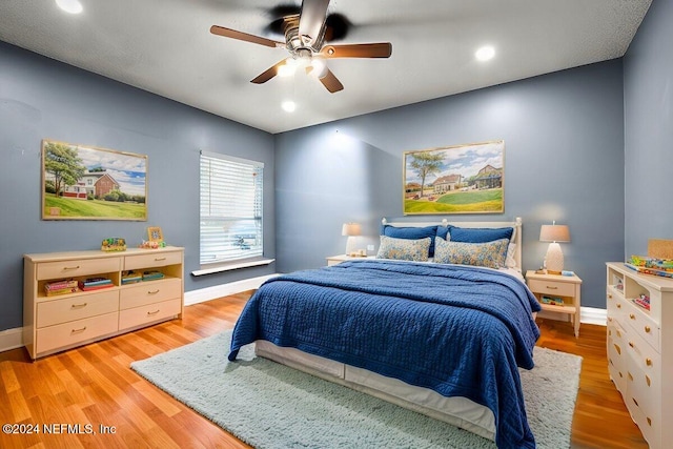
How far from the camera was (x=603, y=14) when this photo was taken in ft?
7.48

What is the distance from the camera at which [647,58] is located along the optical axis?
2309 millimetres

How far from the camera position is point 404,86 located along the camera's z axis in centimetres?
349

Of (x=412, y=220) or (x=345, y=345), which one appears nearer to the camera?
(x=345, y=345)

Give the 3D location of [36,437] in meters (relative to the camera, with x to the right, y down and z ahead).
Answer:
(-1.55, 1.10, 1.53)

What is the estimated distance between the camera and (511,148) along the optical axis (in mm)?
3414

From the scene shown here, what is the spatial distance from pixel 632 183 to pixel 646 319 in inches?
73.7

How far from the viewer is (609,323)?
2176 millimetres

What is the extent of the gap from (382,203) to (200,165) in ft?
8.54

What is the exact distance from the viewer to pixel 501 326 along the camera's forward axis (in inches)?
59.4

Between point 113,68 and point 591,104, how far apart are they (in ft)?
16.0

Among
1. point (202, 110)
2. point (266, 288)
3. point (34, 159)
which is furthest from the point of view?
point (202, 110)

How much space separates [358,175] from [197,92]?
235 centimetres

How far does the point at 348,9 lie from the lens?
2.21 metres

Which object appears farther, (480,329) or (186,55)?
(186,55)

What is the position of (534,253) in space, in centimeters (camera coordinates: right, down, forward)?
(220, 33, 331)

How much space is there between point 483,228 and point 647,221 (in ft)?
4.38

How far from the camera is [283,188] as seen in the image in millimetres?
5223

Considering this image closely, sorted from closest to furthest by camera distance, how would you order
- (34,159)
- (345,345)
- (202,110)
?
(345,345) → (34,159) → (202,110)

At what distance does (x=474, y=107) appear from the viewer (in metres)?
3.61

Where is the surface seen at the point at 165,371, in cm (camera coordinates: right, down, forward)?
(-126, 108, 219)

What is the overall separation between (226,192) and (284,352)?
9.80 feet

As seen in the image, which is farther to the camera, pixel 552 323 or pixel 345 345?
pixel 552 323
